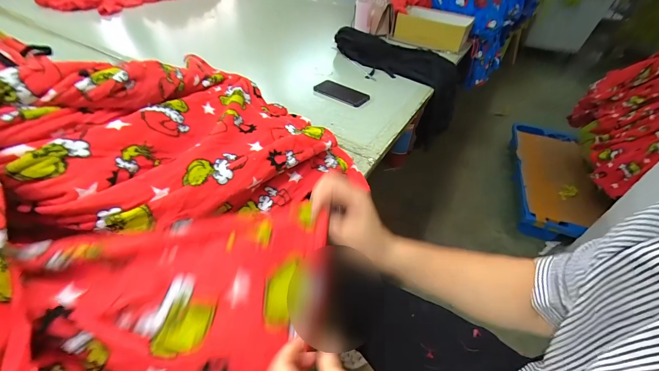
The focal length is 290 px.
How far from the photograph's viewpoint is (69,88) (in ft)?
1.15

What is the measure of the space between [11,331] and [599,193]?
2.03m

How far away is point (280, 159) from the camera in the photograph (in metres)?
0.45

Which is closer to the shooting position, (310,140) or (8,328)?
(8,328)

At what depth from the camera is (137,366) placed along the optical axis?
0.27 m

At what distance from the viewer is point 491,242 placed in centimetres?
164.8

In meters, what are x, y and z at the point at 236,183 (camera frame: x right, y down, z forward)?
(-0.127, -0.003, 0.398)

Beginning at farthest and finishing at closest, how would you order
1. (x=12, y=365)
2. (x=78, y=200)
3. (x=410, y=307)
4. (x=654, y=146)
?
(x=654, y=146) > (x=410, y=307) > (x=78, y=200) > (x=12, y=365)

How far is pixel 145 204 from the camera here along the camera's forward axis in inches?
13.78

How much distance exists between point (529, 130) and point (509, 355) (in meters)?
2.14

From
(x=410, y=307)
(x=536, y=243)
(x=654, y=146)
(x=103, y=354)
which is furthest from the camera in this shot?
(x=536, y=243)

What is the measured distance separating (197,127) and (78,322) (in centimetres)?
30.4

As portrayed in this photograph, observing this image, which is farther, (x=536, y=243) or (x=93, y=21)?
(x=536, y=243)

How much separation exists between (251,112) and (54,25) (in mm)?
1206

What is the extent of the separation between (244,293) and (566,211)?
5.789 ft

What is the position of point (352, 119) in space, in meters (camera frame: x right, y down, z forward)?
(0.061, -0.177, 0.780)

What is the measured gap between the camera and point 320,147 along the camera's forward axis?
49.5 centimetres

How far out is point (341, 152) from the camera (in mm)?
592

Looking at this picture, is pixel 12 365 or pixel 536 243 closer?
pixel 12 365

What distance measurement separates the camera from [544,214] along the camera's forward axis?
1491 mm

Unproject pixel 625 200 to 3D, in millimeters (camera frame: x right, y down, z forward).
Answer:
(1192, 61, 1170)

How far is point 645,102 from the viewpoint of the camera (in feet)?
4.29

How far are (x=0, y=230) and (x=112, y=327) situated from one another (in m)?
0.12
